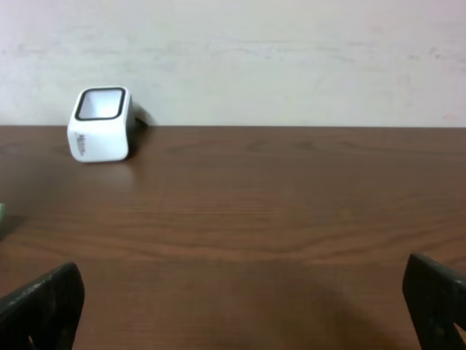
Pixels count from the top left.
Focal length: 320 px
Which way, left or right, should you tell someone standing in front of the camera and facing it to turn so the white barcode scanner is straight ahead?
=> Right
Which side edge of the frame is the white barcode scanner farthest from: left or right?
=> Right
